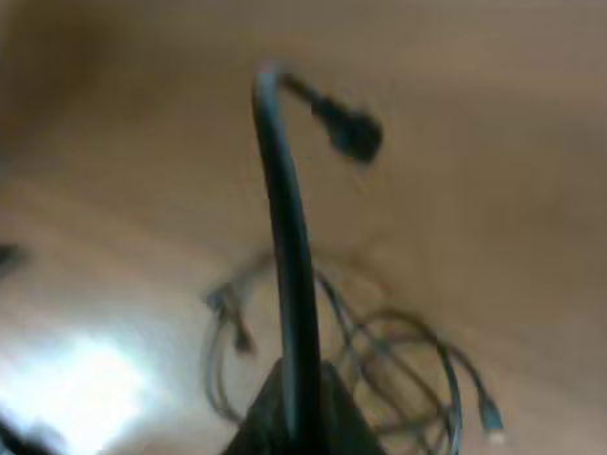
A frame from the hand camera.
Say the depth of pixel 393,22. About 19.5in.
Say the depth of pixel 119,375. About 20.5in.
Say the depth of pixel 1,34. About 31.3in.
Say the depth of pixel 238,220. About 20.1in.
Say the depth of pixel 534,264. About 15.2in.
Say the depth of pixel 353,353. About 16.8in.
